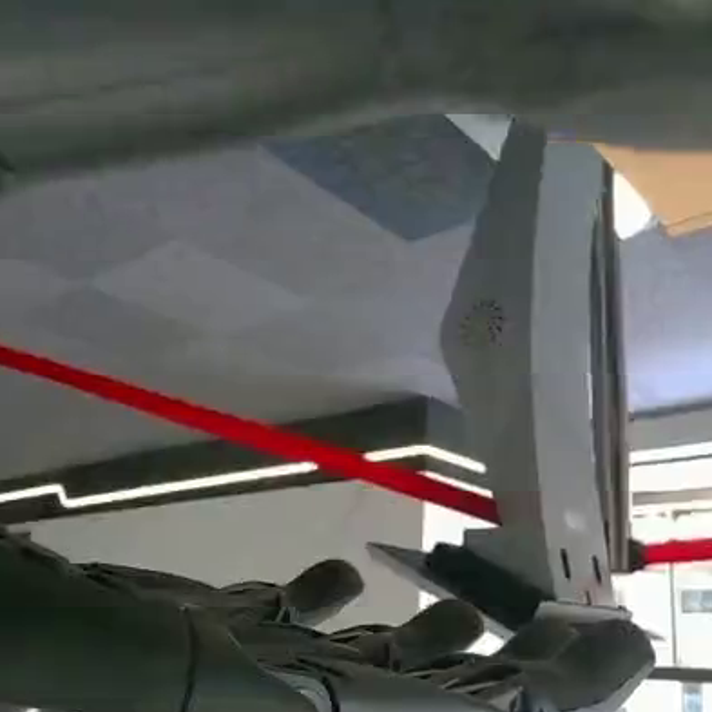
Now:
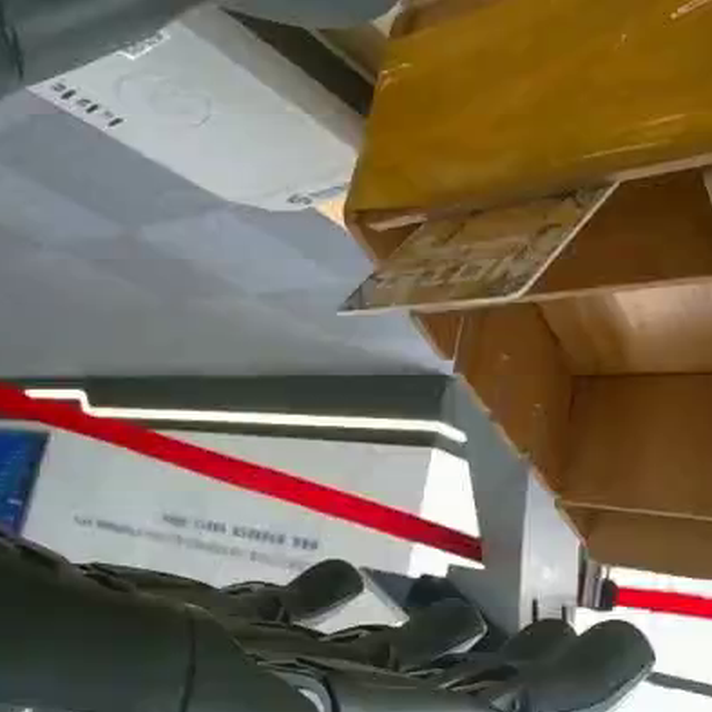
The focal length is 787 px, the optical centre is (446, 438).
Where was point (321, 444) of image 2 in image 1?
[304, 492]
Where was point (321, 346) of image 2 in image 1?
[296, 388]
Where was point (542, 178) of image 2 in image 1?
out of view
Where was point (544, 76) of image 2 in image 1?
out of view
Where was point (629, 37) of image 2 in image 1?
out of view
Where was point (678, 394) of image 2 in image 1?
out of view
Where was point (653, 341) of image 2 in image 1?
out of view
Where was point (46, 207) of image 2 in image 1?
out of view
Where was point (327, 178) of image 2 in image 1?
out of view
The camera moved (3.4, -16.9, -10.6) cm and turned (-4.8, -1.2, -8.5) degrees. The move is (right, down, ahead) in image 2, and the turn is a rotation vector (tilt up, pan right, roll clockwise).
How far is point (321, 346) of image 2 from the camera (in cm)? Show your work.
Match in image 1: (296, 388)
Lens distortion: small
Corrected for the turn = (296, 388) rotated by (4.8, 1.2, 8.5) degrees = (326, 301)
Shift in y = 301 − 346 = -45 px
Pixels from centre = 301 − 438 = -137 px
Depth = (focal length × move down − pixels from centre × move ahead) ÷ shift = (787 × (-16.9) − (-137) × (-10.6)) ÷ (-45) = (-13300.3 − 1452.2) ÷ (-45) = -14752.5 ÷ (-45) = 327.8 cm
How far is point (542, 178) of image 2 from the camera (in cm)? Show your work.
Match in image 1: out of view, so can't triangulate
Estimated depth ≈ 17.6 cm
